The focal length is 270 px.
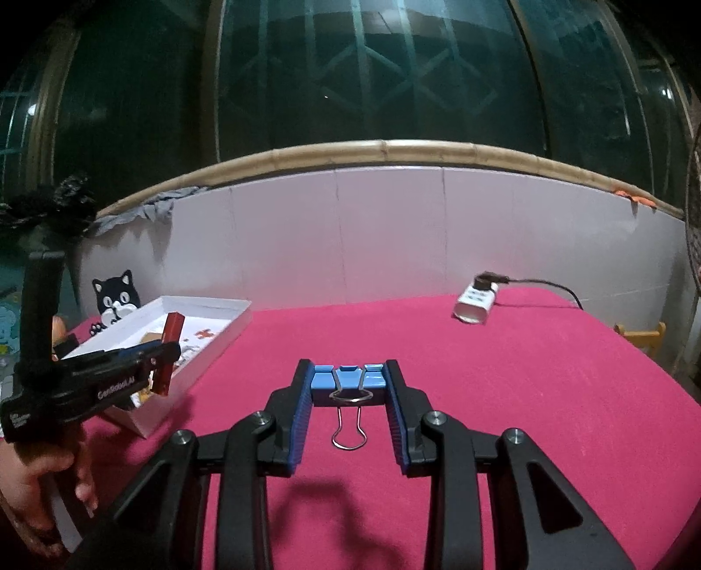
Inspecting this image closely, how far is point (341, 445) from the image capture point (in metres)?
0.209

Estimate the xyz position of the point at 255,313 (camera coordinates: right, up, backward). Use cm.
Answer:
(-17.9, -3.4, -50.2)

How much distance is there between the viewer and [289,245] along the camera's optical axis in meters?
0.473

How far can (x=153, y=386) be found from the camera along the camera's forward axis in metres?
0.184

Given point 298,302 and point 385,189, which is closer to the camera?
point 385,189

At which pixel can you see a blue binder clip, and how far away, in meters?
(349, 381), 0.112 meters

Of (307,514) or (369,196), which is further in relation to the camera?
(369,196)

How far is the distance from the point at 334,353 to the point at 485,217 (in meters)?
0.375

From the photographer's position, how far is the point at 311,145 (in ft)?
1.470

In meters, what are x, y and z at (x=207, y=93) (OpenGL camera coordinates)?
(-0.340, 0.491, -0.447)

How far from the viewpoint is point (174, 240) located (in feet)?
1.530

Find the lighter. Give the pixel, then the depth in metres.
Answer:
[168, 351], 0.190 metres

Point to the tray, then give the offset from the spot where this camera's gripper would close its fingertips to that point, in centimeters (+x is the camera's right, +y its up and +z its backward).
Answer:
[228, 326], offset (-18.1, -1.0, -24.9)

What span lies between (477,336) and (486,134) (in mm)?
600

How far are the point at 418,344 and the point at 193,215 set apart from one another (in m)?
0.469

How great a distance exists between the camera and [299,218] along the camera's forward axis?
45.8cm

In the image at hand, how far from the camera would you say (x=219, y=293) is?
0.505 m

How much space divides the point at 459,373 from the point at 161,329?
0.524 meters

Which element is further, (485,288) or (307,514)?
(485,288)

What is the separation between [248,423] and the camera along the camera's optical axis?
0.226 feet
